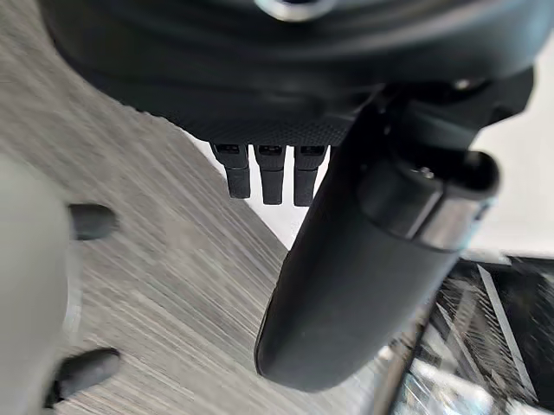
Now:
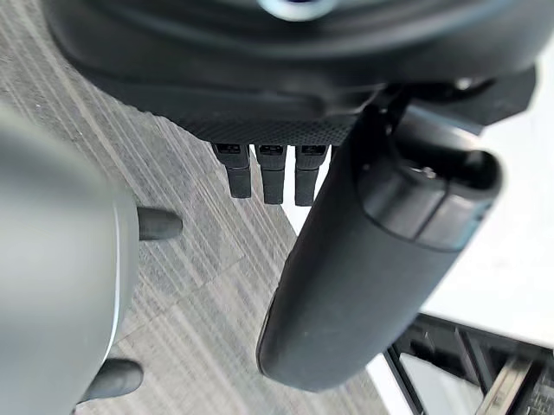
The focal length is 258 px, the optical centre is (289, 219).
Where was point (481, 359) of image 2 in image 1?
hidden
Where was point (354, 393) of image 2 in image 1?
hidden
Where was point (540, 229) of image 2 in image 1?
hidden
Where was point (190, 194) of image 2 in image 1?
[113, 175]
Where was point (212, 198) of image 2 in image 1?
[139, 175]
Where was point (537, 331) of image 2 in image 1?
hidden
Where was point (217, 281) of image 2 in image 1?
[169, 255]
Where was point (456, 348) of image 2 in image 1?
hidden
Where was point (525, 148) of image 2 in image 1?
hidden
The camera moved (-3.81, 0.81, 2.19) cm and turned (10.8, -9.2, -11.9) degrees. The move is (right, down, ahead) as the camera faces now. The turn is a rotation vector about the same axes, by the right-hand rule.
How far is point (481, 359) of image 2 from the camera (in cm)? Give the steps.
Match in image 1: hidden, so can't triangulate
Depth by eye ≈ 39.8 cm
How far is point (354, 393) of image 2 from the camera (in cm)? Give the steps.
Match in image 1: hidden, so can't triangulate
Depth by eye ≈ 76.1 cm
